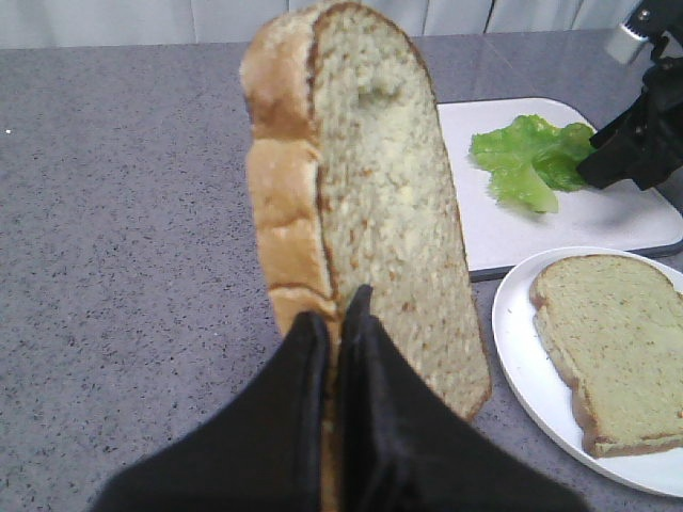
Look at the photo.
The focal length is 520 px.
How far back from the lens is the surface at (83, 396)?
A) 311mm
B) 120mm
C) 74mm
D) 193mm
A) 311mm
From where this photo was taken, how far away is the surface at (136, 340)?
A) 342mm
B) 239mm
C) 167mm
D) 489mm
A) 342mm
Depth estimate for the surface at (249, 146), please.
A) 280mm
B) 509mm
B) 509mm
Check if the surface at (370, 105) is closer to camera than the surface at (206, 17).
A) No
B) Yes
B) Yes
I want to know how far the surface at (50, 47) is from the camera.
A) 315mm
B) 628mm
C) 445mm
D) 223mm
B) 628mm
